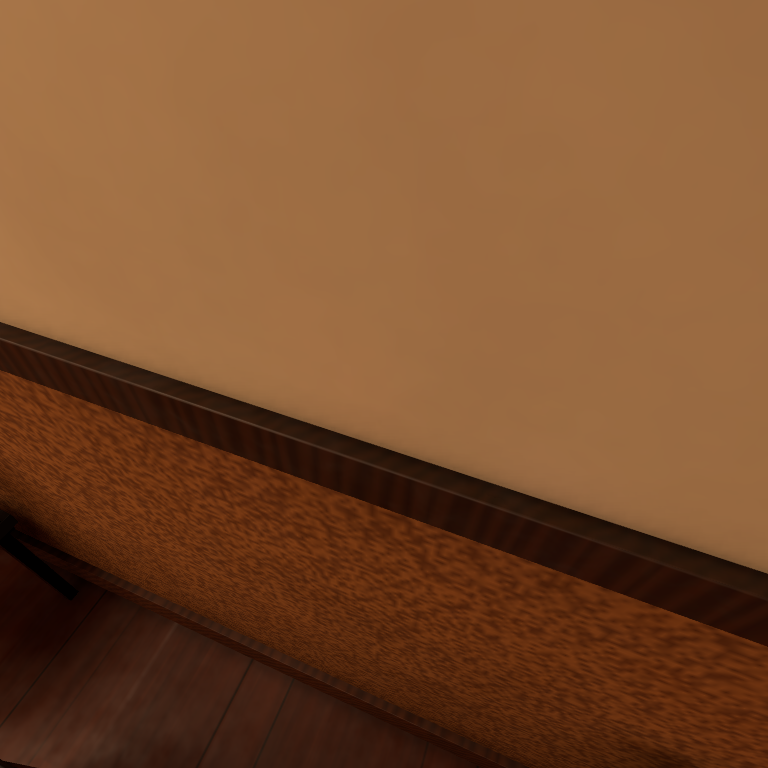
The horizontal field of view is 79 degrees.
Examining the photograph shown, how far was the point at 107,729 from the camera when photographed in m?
1.207

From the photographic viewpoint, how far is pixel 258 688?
127.7 centimetres

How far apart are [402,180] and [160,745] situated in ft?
5.009

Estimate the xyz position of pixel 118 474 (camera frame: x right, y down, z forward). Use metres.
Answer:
(-0.414, 0.141, 0.729)

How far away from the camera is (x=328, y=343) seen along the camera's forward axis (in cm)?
26.1

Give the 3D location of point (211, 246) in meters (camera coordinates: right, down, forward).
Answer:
(-0.090, -0.071, 0.243)

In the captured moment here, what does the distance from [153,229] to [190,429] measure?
16.4 cm

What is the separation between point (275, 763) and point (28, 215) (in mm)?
1374

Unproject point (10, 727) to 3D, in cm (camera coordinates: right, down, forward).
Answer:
(-96.2, 88.4, 120.5)

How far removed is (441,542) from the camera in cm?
49.6

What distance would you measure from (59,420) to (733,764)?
1.024 meters

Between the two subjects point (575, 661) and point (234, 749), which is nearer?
point (575, 661)

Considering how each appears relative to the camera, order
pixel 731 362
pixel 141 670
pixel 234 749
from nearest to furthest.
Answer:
pixel 731 362 < pixel 234 749 < pixel 141 670

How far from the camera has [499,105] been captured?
153 mm

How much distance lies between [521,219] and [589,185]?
0.025m

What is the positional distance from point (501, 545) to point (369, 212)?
228 millimetres

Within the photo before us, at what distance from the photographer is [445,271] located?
20.2cm

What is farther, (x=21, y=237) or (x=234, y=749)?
(x=234, y=749)

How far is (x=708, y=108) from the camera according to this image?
0.135m

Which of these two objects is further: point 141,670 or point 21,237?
point 141,670

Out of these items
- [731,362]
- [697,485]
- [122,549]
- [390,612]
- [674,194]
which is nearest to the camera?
[674,194]

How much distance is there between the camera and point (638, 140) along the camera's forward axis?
0.146 meters

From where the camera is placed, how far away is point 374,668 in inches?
38.14
